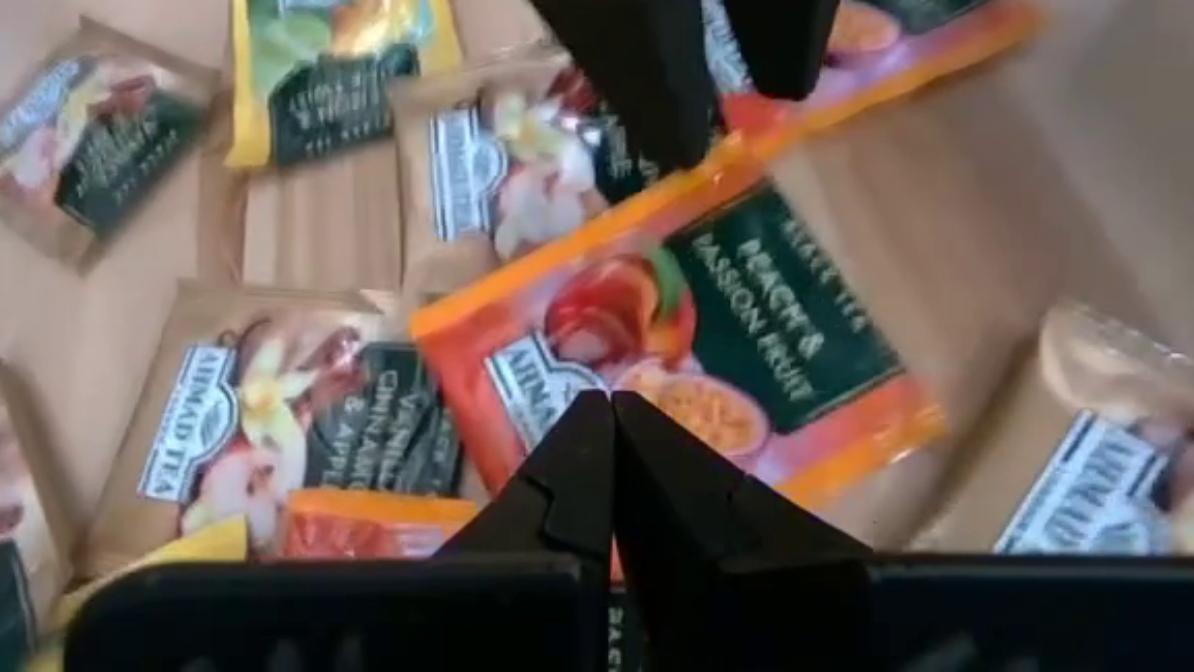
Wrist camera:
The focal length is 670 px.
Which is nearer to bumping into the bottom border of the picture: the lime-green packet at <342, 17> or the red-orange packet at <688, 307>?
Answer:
The red-orange packet.
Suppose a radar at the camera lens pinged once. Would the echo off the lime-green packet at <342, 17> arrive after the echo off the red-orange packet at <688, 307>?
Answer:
Yes.
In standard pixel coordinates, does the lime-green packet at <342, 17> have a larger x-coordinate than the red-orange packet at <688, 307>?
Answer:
No.
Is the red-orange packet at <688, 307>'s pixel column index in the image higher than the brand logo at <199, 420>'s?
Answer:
Yes.
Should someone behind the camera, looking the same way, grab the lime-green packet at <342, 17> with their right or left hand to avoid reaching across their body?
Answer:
Left.
